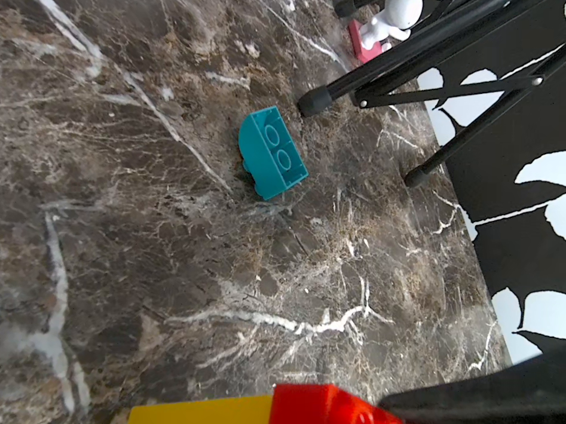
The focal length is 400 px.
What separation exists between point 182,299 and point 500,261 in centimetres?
65.8

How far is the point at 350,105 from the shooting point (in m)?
0.433

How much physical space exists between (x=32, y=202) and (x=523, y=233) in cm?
71.9

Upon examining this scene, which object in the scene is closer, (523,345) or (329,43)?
(329,43)

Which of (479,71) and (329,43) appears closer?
(329,43)

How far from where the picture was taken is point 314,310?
0.269 m

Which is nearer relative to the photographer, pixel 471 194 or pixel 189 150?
pixel 189 150

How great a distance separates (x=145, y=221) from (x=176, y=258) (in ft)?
0.073

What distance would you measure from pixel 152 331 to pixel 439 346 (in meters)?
0.336

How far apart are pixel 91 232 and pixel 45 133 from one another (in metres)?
0.042

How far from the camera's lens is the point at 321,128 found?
0.364 meters

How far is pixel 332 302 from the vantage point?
28.7cm

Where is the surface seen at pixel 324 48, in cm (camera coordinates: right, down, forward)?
(4.3, -15.6, 42.8)

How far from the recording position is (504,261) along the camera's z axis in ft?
2.262

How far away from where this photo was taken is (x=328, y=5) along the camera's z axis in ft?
1.561

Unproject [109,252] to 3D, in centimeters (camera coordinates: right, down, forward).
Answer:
(-7.4, 1.7, 17.2)

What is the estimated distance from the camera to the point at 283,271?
0.843ft

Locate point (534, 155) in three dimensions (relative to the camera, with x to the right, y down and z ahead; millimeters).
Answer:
(409, -84, 664)

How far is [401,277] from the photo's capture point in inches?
15.56

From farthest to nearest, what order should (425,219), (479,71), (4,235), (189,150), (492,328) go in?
(479,71), (492,328), (425,219), (189,150), (4,235)

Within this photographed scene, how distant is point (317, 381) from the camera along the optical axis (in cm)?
24.7

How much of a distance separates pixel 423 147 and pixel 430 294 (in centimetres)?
23.9

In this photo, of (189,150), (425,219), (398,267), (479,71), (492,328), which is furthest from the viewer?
(479,71)
